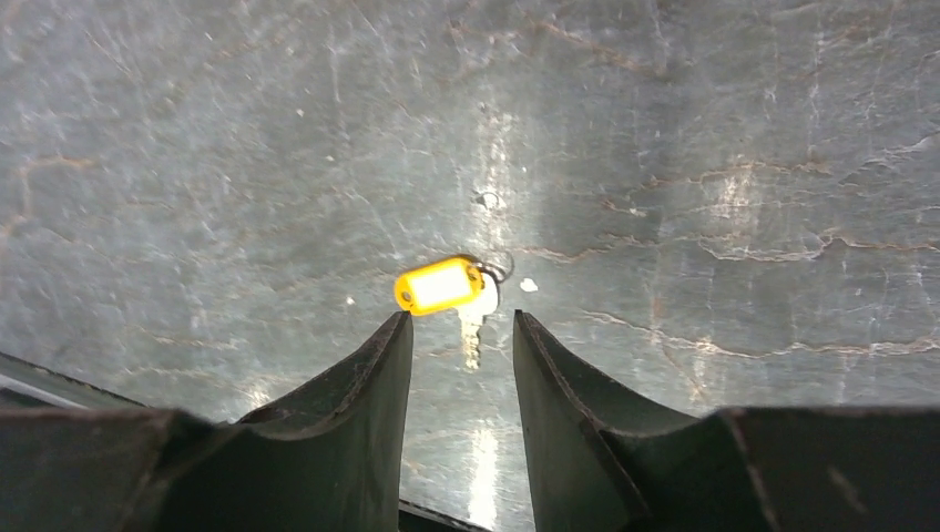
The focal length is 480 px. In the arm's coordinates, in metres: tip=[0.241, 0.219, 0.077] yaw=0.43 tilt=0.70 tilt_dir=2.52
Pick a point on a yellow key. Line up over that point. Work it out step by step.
Yellow key: pixel (439, 287)
Where the gripper would land: (522, 264)
Gap right in the picture ≈ -0.038 m
Gap up in the picture ≈ -0.013 m
Picture right, in the arm's axes = (cos(yaw), sin(yaw)) = (cos(0.43), sin(0.43)) = (0.909, 0.417)
Picture up, in the arm's axes = (-sin(yaw), cos(yaw)) = (-0.417, 0.909)
Move = gap right × picture right + gap up × picture up = -0.038 × (0.909, 0.417) + (-0.013) × (-0.417, 0.909) = (-0.029, -0.028) m
Goal = tip + move = (0.241, 0.219) + (-0.029, -0.028) = (0.212, 0.191) m
Length of the move = √((-0.029)² + (-0.028)²) = 0.040 m
Lined up to begin with (within 0.02 m)? 0.040 ≥ 0.02, so no
